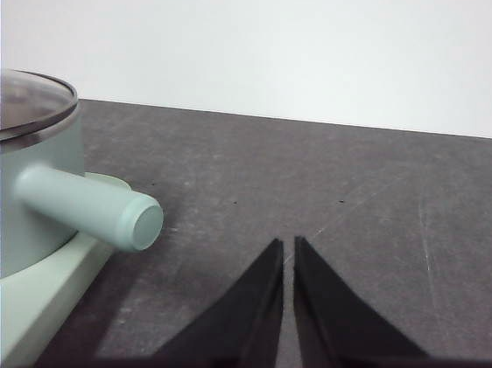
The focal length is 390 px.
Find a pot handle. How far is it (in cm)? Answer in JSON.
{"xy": [88, 205], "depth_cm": 20.9}
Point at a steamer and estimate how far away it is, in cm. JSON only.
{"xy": [31, 184], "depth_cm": 22.4}
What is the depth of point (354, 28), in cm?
66.8
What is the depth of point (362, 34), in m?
0.67
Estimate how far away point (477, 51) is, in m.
0.67
